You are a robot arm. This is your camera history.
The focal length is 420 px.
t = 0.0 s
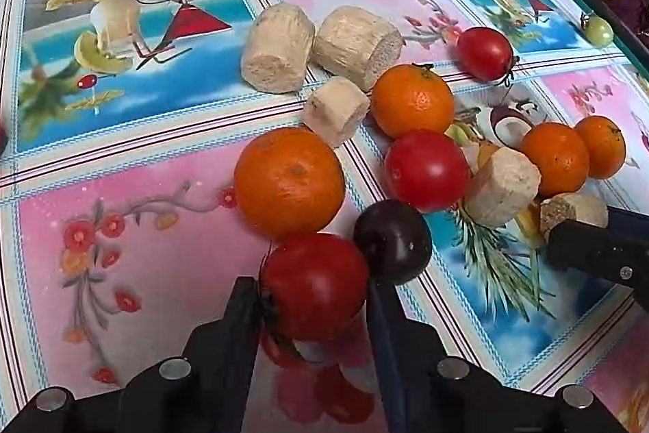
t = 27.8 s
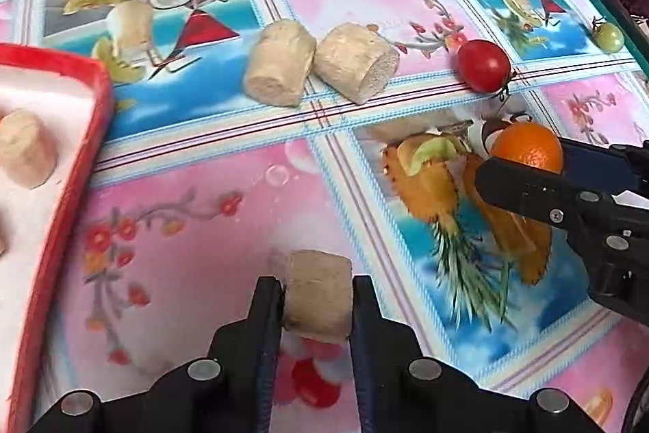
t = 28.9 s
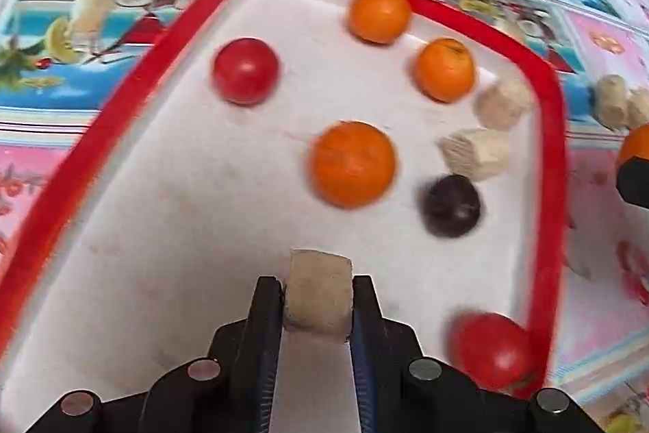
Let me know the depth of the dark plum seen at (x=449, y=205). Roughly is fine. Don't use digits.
One hundred seventy-two millimetres
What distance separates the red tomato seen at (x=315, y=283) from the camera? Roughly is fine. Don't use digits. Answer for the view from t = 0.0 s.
One hundred eight millimetres
